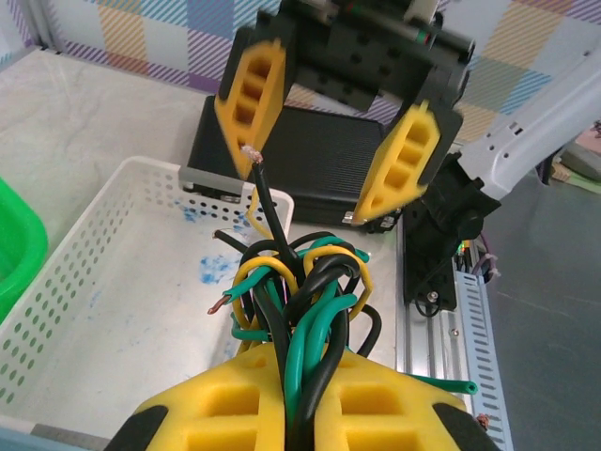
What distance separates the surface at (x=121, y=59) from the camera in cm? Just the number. 76.0
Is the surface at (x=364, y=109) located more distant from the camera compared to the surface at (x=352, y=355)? yes
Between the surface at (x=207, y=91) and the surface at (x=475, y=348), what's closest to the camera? surface at (x=475, y=348)
